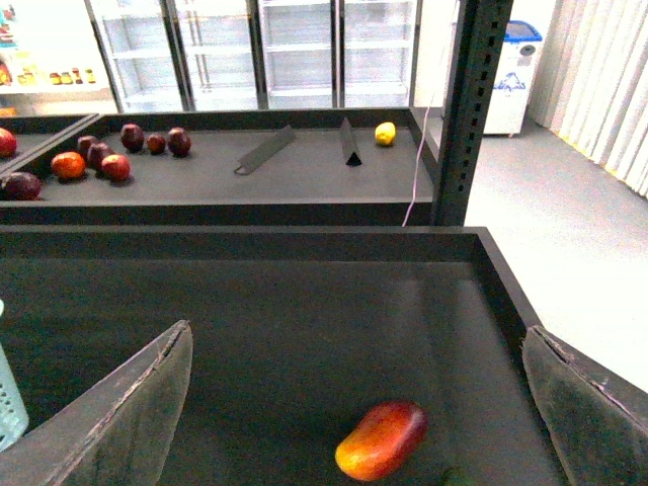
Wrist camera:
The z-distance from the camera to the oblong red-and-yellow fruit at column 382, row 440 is 45.4 cm.
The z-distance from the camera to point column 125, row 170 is 114.1 cm.
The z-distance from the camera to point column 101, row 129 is 144.2 cm.
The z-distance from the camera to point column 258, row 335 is 66.3 cm.
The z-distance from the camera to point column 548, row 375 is 8.9 cm.
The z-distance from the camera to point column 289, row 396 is 56.1 cm.
